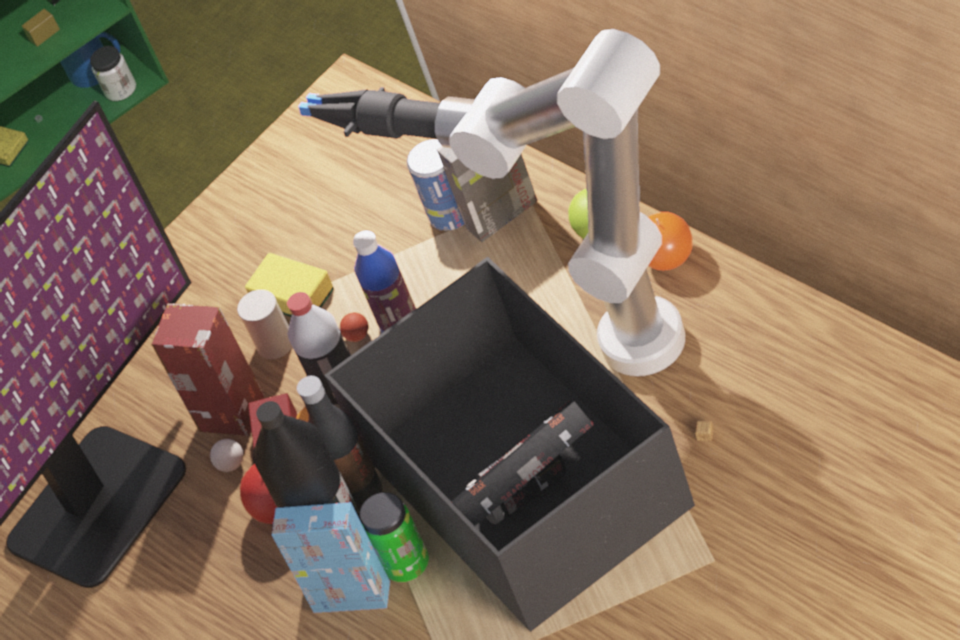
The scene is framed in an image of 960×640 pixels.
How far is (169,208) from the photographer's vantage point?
5094 millimetres

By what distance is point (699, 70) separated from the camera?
11.718 feet

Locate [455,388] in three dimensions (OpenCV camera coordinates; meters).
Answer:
(-0.032, 0.090, 3.523)

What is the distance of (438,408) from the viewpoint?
3509 millimetres

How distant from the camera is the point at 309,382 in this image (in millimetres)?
3288

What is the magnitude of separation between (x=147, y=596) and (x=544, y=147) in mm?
1025

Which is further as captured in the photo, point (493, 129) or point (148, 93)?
point (148, 93)

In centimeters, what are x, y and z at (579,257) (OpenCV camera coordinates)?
(12.3, -7.7, 331.7)

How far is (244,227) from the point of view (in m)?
3.802

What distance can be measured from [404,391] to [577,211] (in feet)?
1.139

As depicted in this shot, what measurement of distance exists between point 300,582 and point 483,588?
0.226 m

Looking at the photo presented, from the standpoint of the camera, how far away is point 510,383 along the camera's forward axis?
11.503ft

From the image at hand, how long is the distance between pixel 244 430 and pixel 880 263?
0.881 metres

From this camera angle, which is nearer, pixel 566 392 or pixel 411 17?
pixel 566 392

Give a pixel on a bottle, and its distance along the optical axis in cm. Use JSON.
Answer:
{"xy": [341, 441], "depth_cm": 333.5}

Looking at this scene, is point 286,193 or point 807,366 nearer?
point 807,366

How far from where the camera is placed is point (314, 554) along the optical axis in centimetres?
325.4

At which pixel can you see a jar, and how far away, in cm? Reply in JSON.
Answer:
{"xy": [394, 537], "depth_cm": 327.6}

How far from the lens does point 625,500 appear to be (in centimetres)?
322.5
